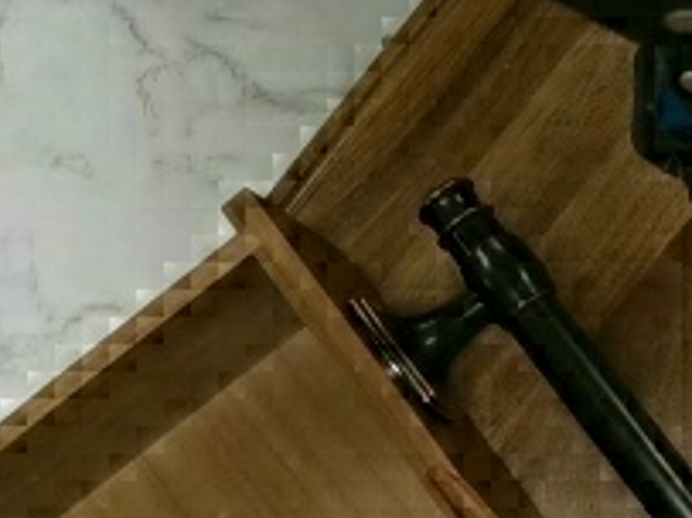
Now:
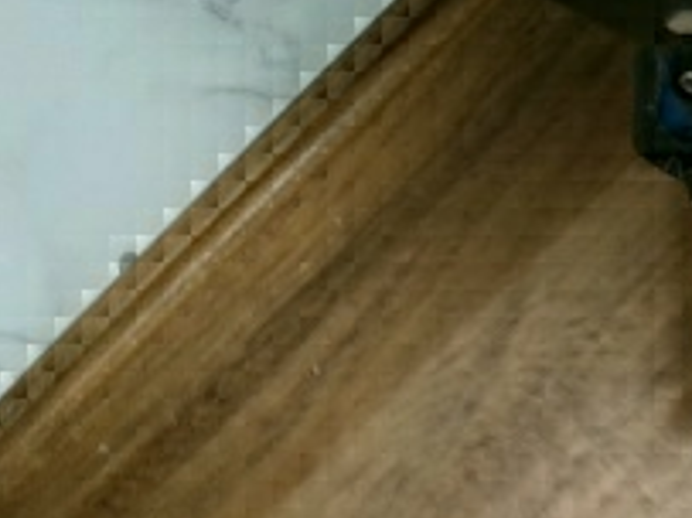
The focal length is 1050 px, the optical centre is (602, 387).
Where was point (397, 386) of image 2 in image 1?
[551, 70]
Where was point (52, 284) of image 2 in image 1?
[346, 58]
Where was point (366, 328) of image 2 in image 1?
[531, 44]
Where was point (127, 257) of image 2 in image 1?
[387, 38]
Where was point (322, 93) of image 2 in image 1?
out of view
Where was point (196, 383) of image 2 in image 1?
[443, 85]
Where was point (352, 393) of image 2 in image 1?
[528, 77]
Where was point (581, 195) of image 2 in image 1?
out of view
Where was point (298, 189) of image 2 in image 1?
out of view
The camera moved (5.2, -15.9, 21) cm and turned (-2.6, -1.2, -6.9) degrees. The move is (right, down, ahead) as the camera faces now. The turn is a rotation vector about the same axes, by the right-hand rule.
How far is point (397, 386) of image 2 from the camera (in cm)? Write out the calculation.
In image 1: (551, 70)
Lens distortion: small
Without the rotation = (551, 70) rotated by (2.6, 1.2, 6.9) degrees = (614, 15)
Shift in y = 15 − 386 = -371 px
Pixels from centre = 15 − 387 = -372 px
Depth = (focal length × move down − pixels from centre × move ahead) / shift = (1050 × (-15.9) − (-372) × 21) / (-371) = (-16695 − (-7812)) / (-371) = -8883 / (-371) = 23.9 cm
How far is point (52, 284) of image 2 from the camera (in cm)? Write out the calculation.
In image 1: (346, 58)
Lens distortion: small
Without the rotation = (346, 58) rotated by (2.6, 1.2, 6.9) degrees = (410, -21)
Shift in x = 410 − 52 = 358 px
Pixels from centre = 410 − 602 = -192 px
Depth = (focal length × move right − pixels from centre × move ahead) / shift = (1050 × 5.2 − (-192) × 21) / 358 = (5460 − (-4032)) / 358 = 9492 / 358 = 26.5 cm
